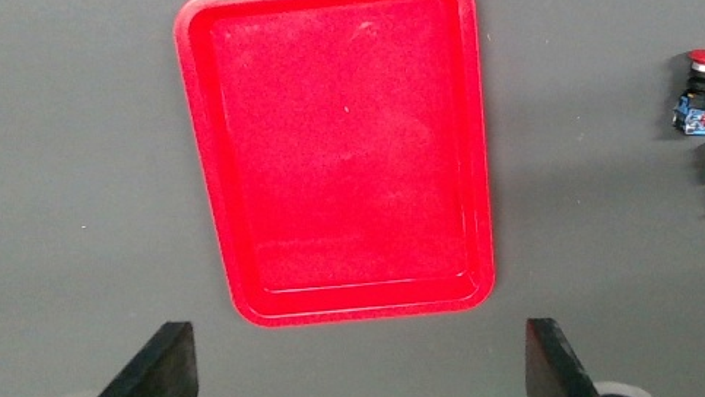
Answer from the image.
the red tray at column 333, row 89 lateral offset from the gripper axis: 5.1 centimeters left
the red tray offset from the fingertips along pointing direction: 37.5 centimeters
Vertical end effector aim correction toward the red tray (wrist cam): up
